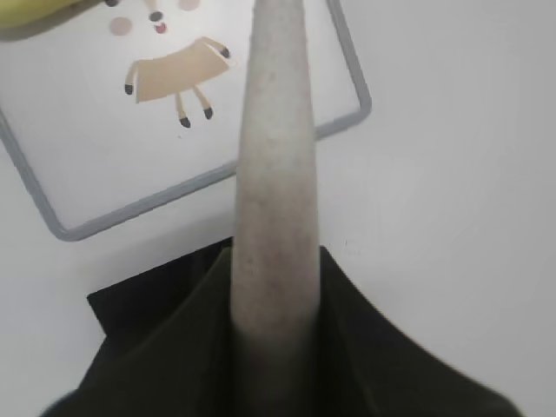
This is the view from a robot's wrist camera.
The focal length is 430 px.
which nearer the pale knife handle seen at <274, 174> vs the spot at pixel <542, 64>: The pale knife handle seen at <274, 174>.
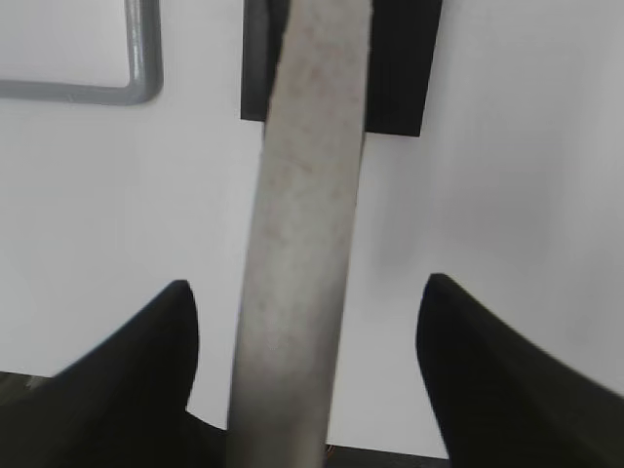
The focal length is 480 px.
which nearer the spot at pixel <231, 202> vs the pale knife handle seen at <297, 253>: The pale knife handle seen at <297, 253>.
